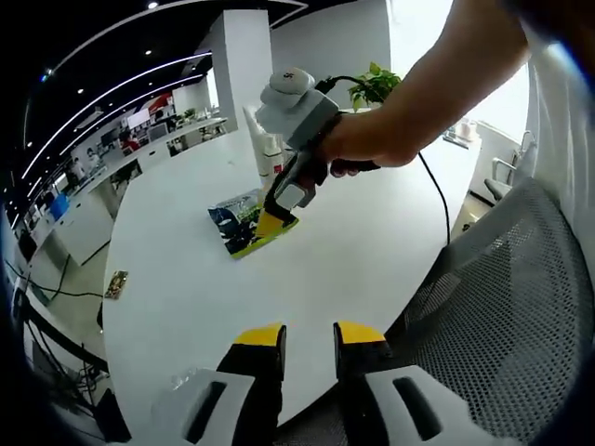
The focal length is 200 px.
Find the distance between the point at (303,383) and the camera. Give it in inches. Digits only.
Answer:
5.6
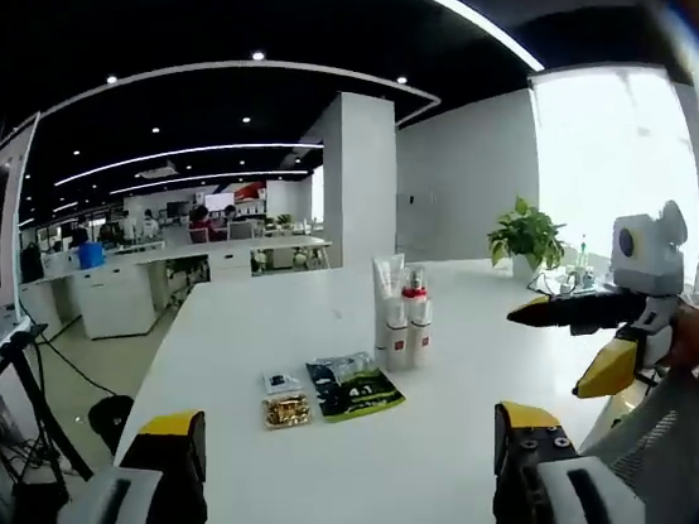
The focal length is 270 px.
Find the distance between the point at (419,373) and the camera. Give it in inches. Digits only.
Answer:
15.6
